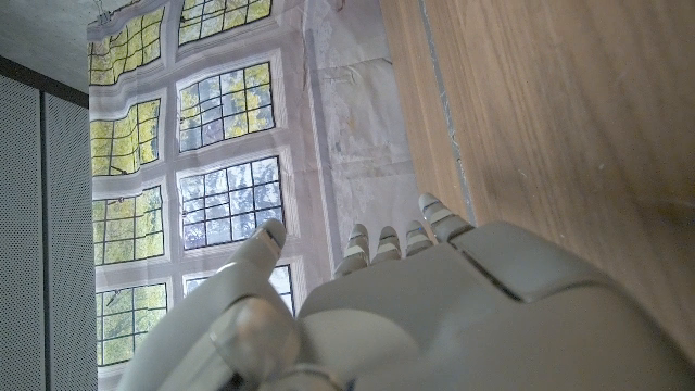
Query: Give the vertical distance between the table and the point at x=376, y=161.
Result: 8 centimetres
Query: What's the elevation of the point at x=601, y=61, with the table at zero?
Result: 0 centimetres
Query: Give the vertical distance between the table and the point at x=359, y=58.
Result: 7 centimetres
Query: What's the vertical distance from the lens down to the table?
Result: 10 centimetres
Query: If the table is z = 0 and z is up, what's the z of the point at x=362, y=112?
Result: 9 centimetres
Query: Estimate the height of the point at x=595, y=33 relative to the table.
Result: 0 centimetres
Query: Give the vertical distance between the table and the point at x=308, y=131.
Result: 22 centimetres
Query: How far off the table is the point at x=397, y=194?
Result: 5 centimetres
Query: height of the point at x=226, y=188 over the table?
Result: 45 centimetres
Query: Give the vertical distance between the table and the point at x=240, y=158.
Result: 40 centimetres
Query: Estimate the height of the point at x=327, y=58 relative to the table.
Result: 15 centimetres
